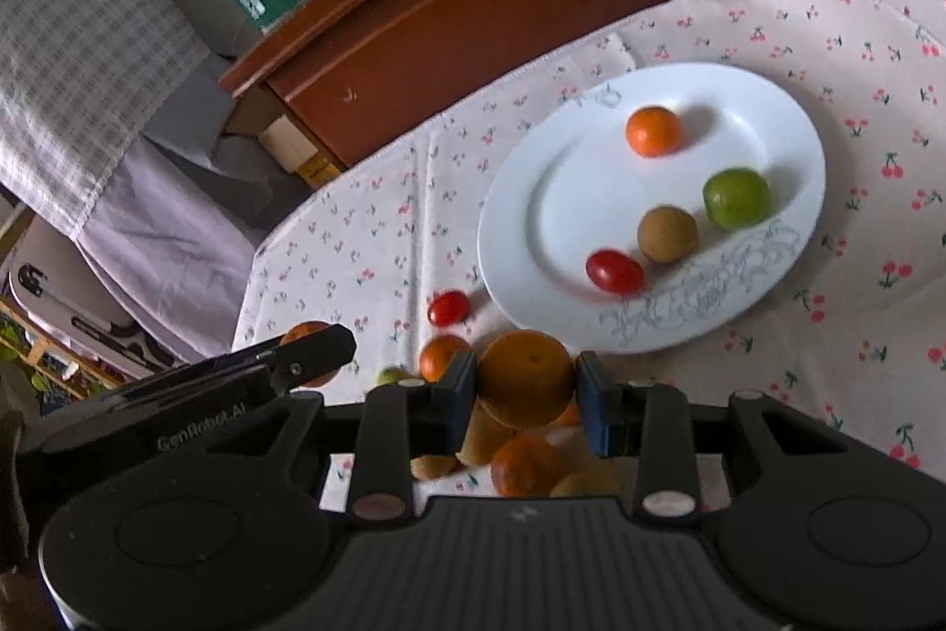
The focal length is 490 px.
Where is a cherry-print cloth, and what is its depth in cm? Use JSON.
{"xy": [910, 331], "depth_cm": 15.4}
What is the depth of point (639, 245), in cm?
23.3
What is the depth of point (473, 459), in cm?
21.1
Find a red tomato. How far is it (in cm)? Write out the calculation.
Pixel: (612, 271)
Edge pixels: (587, 259), (643, 286)
Span in pixels = √((643 − 587)² + (286 − 259)²) = 62 px
True span ≈ 3.0 cm
Distance from the camera = focal length × true span ÷ span in pixels = 490 × 3.0 ÷ 62 = 23.7 cm
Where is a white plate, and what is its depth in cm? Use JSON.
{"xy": [571, 193], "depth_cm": 30.0}
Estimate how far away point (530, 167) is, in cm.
32.4
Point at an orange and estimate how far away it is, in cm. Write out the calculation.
Pixel: (527, 369)
Edge pixels: (525, 330), (525, 428)
Span in pixels = 428 − 330 = 98 px
True span ≈ 2.8 cm
Distance from the camera = focal length × true span ÷ span in pixels = 490 × 2.8 ÷ 98 = 14.0 cm
